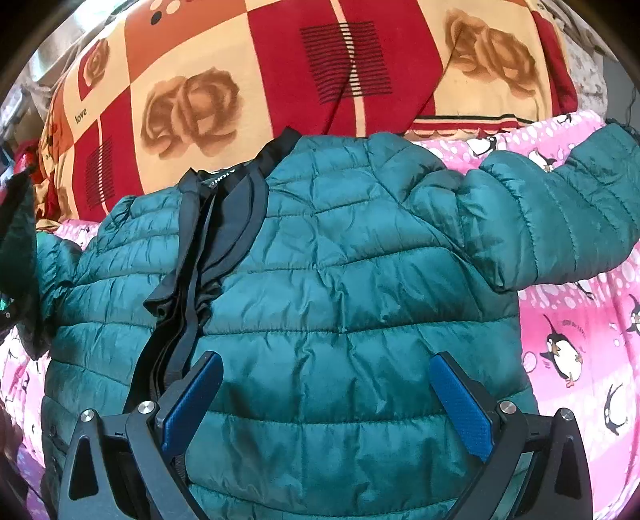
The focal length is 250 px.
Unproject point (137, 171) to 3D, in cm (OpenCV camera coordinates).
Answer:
(-33.4, -20.4, 31.8)

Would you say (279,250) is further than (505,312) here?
Yes

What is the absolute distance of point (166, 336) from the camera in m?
0.138

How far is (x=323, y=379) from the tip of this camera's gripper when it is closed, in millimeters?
17

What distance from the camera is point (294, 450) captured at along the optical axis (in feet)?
0.316

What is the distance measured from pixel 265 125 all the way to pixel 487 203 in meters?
0.296

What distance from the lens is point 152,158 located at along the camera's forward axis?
1.008ft

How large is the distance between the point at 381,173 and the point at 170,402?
21.0 centimetres

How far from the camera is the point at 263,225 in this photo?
19.3 cm

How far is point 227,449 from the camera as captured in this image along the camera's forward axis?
98 mm

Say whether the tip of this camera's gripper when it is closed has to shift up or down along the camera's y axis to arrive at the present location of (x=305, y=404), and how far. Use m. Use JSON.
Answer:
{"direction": "down", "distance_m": 0.022}

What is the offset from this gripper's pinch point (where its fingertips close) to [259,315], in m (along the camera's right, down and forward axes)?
(-0.039, -0.017, 0.014)

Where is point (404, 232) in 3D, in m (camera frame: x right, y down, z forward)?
(0.053, -0.033, 0.152)

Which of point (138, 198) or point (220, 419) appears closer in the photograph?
point (220, 419)

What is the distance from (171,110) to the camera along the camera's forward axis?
26.9 centimetres

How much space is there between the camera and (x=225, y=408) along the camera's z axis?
112 mm

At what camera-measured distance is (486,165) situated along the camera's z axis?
145 millimetres

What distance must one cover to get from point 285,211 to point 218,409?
157 millimetres

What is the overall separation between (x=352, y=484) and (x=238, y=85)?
433 millimetres

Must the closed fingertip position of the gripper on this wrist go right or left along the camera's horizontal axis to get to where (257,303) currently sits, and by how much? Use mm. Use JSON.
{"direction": "left", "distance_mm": 41}

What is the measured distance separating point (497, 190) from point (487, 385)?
116 millimetres

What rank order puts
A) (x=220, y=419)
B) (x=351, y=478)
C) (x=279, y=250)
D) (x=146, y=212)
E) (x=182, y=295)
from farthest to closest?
(x=146, y=212), (x=279, y=250), (x=182, y=295), (x=220, y=419), (x=351, y=478)

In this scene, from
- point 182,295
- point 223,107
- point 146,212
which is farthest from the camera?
point 223,107

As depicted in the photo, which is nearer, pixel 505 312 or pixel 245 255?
pixel 505 312

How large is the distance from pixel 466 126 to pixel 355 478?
40.0 centimetres

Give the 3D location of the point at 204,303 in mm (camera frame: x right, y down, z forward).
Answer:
(-79, 13, 152)

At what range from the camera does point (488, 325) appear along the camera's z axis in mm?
117
